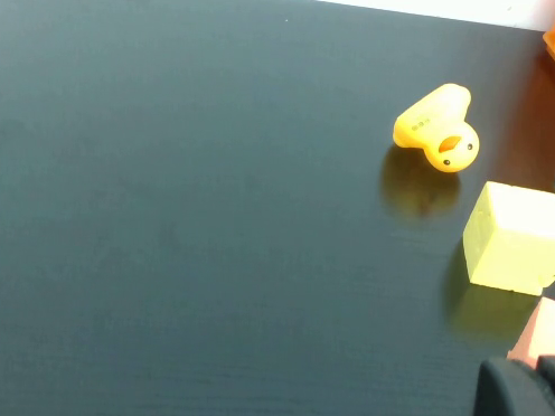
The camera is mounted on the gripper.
Query: Given the point at (248,224) and the point at (243,376), return the one farther from the camera.
Result: The point at (248,224)
Query: What's the 3D distance the point at (139,103) to the point at (248,224)?
Result: 0.125 m
Query: Give the depth of the point at (86,378) relative to the camera.
Result: 0.254 m
Query: hey which is further back, the point at (204,376) or the point at (153,46)
Result: The point at (153,46)
Query: If I drew a straight line from the point at (86,378) to the point at (204,376), how long would it be?
Result: 0.045 m
Query: What distance separates the point at (139,103) from the camera?
Result: 0.416 m
Query: What's the distance between the point at (153,46) and the point at (228,78)?
Result: 0.063 m
